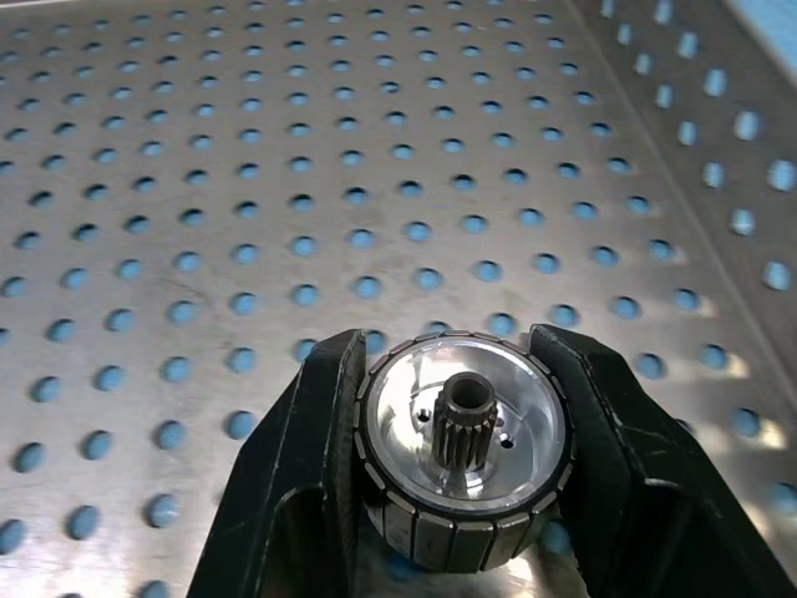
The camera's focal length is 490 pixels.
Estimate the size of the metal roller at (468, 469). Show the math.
Physical size: about 4.0 cm
Edges: (444, 333), (487, 568)
Apparent size = sqrt((487 - 444)^2 + (568 - 333)^2) = 239 px
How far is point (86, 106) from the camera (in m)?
0.17
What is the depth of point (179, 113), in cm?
16.5
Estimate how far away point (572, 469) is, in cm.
7.5
